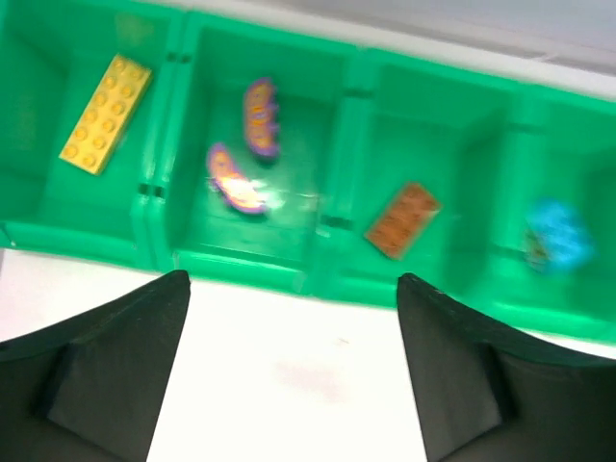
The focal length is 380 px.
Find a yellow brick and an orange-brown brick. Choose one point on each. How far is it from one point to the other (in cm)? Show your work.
Yellow brick: pixel (106, 112), depth: about 30.0 cm
Orange-brown brick: pixel (401, 219), depth: about 32.2 cm
Gap across the image: about 25.8 cm
Depth gap = 32.2 - 30.0 = 2.2 cm
Total distance = sqrt(gap across the image^2 + depth gap^2) = sqrt(25.8^2 + 2.2^2) = 25.9 cm
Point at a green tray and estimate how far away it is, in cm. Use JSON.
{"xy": [240, 265], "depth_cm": 27.6}
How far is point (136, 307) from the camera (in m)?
0.10
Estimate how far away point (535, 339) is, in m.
0.08
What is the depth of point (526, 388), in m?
0.06
